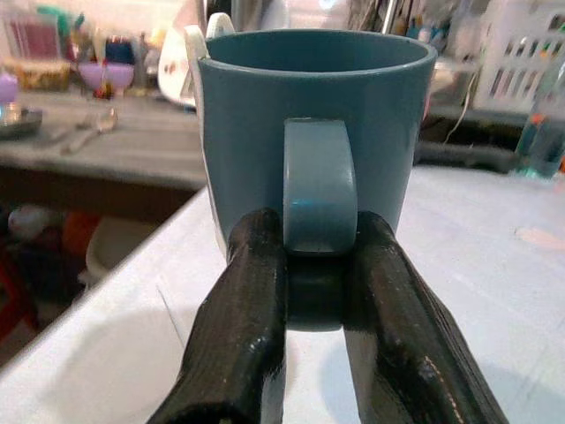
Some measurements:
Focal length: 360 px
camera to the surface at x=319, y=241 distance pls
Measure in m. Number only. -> 0.074
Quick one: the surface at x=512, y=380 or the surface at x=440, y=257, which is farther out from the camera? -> surface at x=440, y=257
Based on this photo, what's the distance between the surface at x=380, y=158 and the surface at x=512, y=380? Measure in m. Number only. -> 0.184
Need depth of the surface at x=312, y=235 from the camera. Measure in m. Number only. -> 0.074
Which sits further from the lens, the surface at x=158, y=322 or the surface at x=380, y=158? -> surface at x=158, y=322
